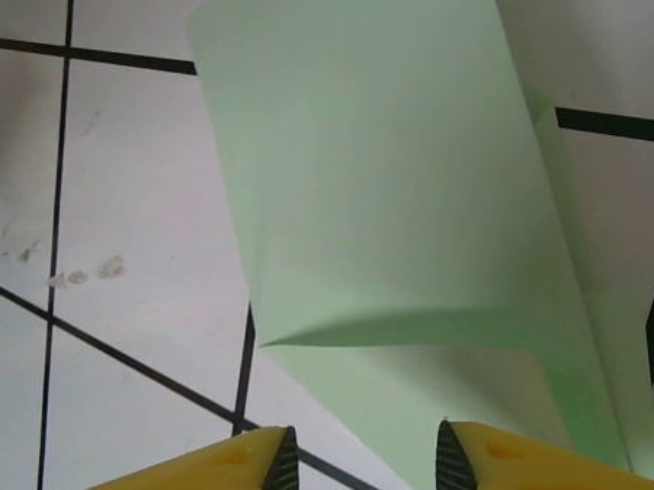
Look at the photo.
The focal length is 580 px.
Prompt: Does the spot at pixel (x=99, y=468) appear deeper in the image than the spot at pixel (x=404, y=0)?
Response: Yes.

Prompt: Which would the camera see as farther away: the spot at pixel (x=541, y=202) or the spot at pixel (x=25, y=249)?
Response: spot at pixel (x=25, y=249)

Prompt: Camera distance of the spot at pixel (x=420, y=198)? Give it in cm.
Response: 13.4

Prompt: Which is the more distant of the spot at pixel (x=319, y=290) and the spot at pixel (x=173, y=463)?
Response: spot at pixel (x=319, y=290)

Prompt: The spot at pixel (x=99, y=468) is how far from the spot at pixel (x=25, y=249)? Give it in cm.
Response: 9.1

